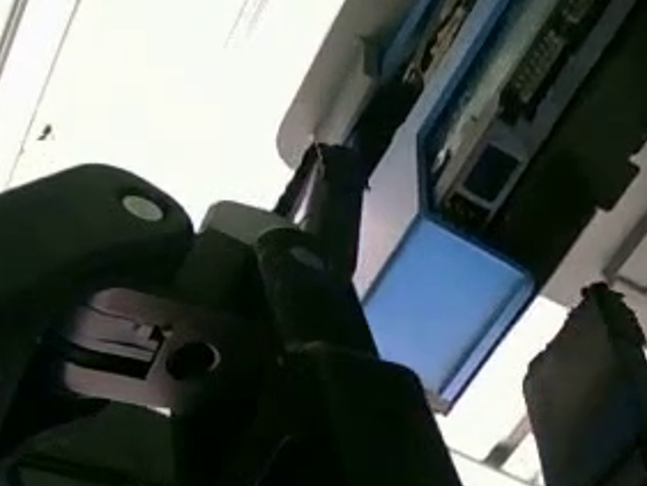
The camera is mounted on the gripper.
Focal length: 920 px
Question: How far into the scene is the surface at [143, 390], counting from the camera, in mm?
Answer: It's about 104 mm away.

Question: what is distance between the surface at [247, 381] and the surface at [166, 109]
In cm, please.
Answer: That's roughly 20.7 cm.

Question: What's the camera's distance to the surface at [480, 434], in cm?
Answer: Its depth is about 34.9 cm.

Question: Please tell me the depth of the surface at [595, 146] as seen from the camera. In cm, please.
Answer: It's roughly 13.5 cm from the lens.

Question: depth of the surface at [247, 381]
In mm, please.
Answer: Maybe 105 mm.

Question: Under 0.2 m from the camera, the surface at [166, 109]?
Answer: no

